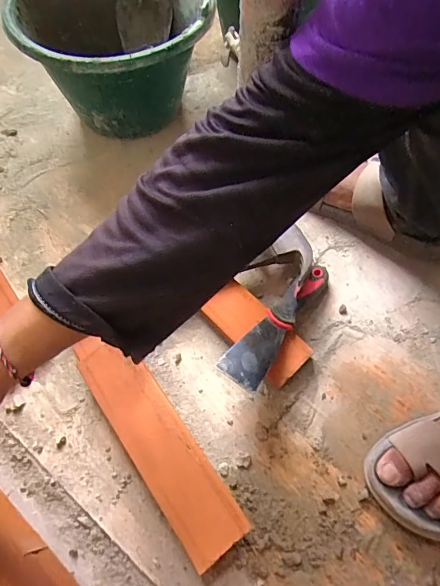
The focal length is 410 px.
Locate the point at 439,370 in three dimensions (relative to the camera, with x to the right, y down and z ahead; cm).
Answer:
(25.5, 8.8, 49.0)

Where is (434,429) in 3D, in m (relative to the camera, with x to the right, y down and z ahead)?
(0.214, 0.135, 0.426)

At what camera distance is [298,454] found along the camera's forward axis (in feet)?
1.465

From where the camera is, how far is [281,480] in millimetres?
435

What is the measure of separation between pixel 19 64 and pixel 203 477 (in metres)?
0.698

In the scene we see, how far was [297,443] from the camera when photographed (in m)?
0.451

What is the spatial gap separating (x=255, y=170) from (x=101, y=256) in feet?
0.388

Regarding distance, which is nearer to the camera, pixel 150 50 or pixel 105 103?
pixel 150 50

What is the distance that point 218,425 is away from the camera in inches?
17.92

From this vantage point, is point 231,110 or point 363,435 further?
point 363,435

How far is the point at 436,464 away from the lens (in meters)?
0.407

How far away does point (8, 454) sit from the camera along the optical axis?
43.7 cm

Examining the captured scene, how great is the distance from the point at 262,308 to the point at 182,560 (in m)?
0.266

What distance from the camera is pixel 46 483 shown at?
42.7 cm

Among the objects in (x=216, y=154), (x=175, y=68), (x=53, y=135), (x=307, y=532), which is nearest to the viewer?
(x=216, y=154)

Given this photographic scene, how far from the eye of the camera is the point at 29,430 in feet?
1.454

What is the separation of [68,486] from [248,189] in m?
0.351

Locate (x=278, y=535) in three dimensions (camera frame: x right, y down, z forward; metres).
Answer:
(0.056, 0.231, 0.414)

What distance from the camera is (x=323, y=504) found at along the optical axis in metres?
0.427

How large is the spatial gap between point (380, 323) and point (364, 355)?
1.97 inches

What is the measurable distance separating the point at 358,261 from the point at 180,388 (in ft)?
0.930

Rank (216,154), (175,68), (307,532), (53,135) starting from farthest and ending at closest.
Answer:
(53,135) → (175,68) → (307,532) → (216,154)
